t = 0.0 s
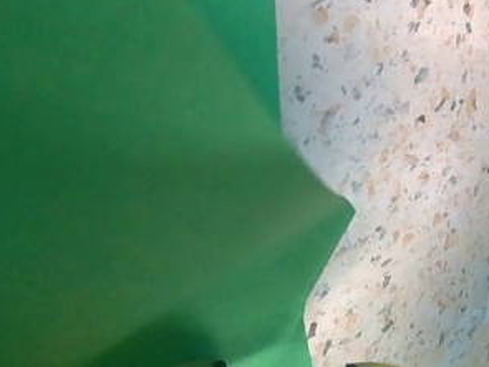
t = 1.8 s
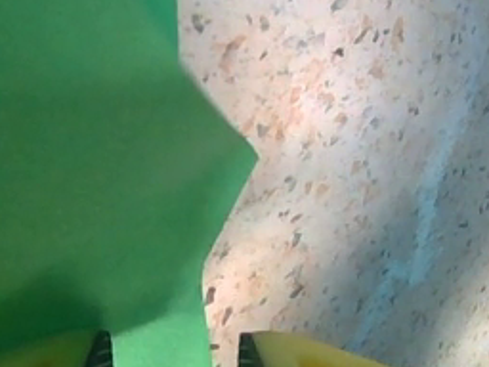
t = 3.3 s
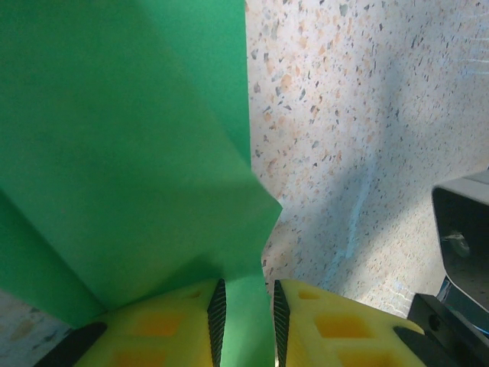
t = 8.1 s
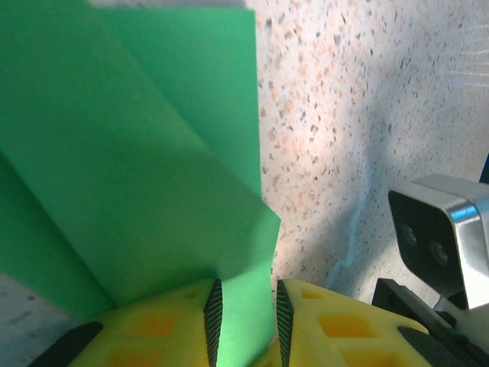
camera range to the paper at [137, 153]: 64mm
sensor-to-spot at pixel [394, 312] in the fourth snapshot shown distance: 151mm
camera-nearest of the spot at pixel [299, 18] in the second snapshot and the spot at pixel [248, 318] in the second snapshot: The spot at pixel [299, 18] in the second snapshot
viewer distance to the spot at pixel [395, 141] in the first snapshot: 107mm
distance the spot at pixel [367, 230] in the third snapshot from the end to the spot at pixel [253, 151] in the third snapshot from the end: 47mm
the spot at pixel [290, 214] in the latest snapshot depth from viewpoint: 114mm
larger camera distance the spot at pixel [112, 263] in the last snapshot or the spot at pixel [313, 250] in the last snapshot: The spot at pixel [313, 250] in the last snapshot
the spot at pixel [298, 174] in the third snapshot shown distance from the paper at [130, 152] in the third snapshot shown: 61mm
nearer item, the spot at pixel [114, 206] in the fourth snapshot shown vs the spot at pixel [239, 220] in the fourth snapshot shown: The spot at pixel [114, 206] in the fourth snapshot shown
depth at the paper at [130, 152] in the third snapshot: 60mm
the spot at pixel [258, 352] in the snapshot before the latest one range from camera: 118mm
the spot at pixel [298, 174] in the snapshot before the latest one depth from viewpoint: 105mm
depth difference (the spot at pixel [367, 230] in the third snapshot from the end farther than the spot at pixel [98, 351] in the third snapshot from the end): 57mm
